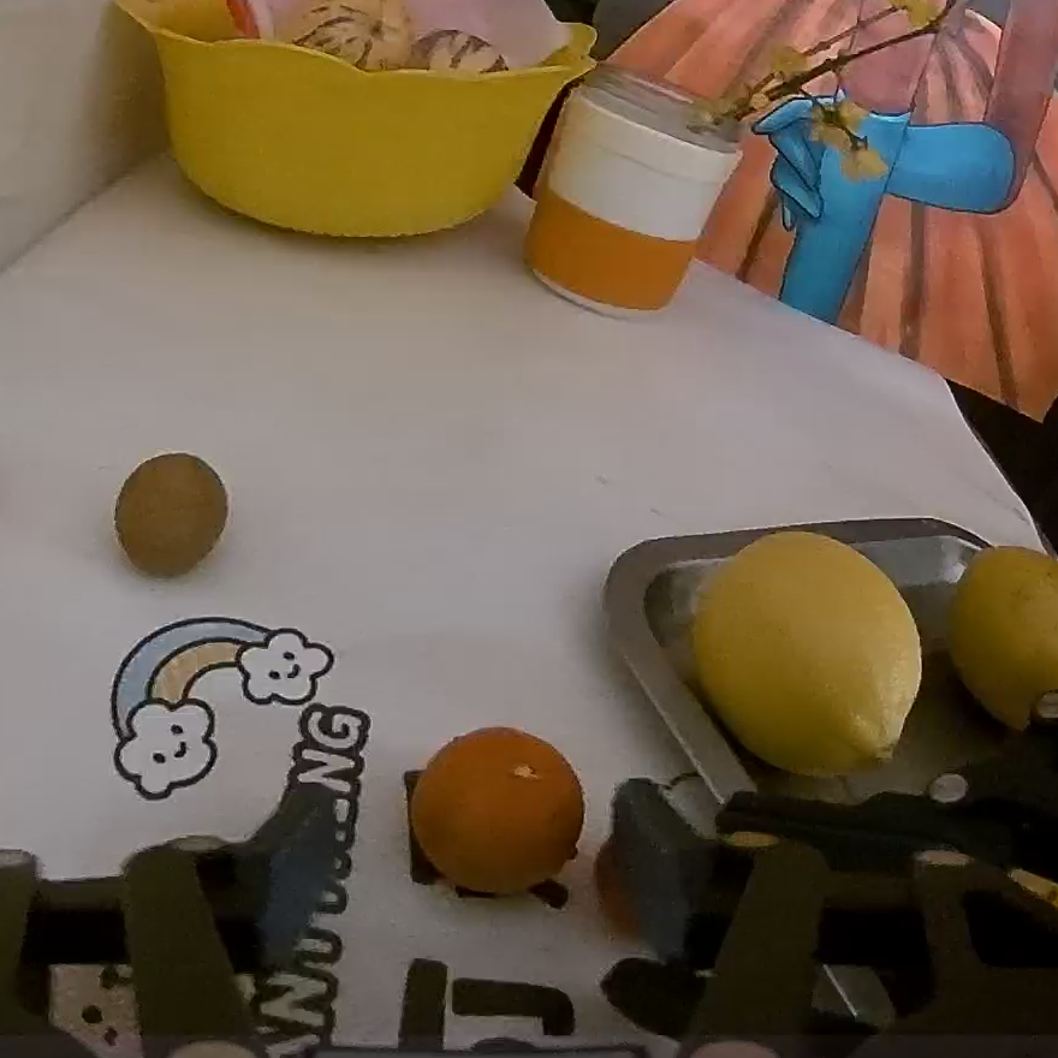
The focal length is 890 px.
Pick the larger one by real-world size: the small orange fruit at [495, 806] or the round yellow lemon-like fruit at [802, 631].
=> the round yellow lemon-like fruit
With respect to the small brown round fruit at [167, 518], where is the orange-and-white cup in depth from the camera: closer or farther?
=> farther
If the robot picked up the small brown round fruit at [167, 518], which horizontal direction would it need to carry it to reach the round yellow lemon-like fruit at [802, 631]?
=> right
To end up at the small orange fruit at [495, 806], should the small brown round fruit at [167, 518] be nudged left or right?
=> right
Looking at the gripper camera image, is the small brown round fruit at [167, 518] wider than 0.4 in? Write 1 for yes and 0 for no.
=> 1
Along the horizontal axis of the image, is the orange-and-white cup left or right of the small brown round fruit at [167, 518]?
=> right
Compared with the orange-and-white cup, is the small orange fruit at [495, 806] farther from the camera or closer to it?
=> closer
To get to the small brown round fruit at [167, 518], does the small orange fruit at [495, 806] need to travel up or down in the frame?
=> up
